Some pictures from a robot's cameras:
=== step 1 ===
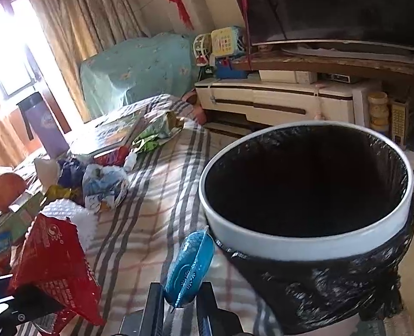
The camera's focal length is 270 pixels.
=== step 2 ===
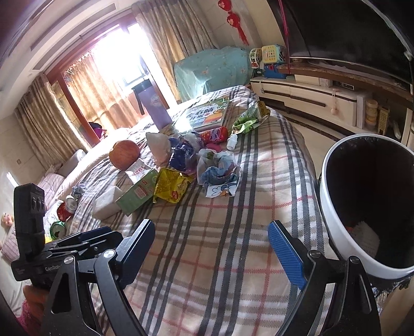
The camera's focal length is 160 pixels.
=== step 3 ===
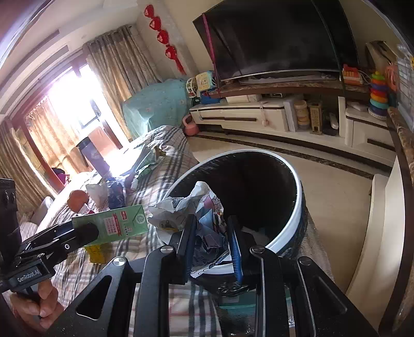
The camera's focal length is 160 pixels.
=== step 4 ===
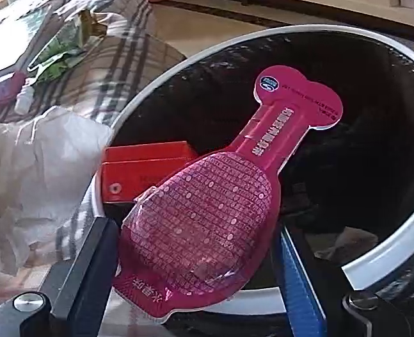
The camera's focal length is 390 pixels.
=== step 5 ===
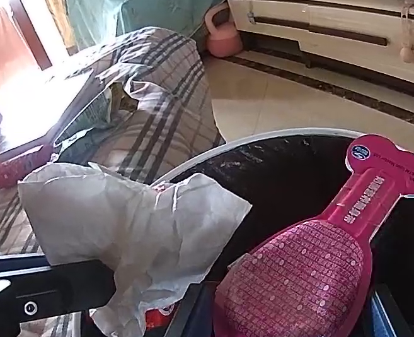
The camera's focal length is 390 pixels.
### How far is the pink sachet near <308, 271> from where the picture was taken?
11.1 cm.

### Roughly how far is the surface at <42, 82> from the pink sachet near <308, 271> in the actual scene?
70.4 cm.

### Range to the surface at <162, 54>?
62.4 cm.

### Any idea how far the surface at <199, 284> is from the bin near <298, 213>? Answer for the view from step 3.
13.6 cm.

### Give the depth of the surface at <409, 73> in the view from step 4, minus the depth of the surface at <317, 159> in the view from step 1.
-10.4 cm.

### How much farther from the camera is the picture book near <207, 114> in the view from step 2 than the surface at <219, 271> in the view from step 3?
26.3 cm.

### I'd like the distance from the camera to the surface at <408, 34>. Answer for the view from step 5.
92.0 cm.

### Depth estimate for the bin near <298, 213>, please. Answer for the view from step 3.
13.8 cm.

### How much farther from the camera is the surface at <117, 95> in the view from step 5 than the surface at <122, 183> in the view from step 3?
5.9 cm.

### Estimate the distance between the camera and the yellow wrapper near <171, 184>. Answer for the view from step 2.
21.1 cm.

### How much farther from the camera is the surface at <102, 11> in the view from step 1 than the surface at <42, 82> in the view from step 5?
151.6 cm.

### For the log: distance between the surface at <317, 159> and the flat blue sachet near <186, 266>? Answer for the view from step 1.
25.5 cm.

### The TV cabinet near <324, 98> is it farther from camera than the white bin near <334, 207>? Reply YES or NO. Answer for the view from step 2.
YES.

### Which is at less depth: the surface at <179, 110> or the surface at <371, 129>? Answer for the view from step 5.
The surface at <179, 110>.

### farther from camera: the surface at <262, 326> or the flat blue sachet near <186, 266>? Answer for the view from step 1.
The surface at <262, 326>.

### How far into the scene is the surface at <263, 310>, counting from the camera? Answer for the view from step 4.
14.4 cm.

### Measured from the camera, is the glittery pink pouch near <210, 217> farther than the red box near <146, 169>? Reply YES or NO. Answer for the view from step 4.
NO.

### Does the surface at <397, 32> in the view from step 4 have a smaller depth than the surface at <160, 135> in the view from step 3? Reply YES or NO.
NO.

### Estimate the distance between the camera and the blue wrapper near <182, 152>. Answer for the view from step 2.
22.2 cm.

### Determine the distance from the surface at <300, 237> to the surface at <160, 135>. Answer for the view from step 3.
61.8 cm.

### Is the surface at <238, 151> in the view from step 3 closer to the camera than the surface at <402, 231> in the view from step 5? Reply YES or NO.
NO.

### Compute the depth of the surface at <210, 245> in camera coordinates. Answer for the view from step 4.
11.2 cm.

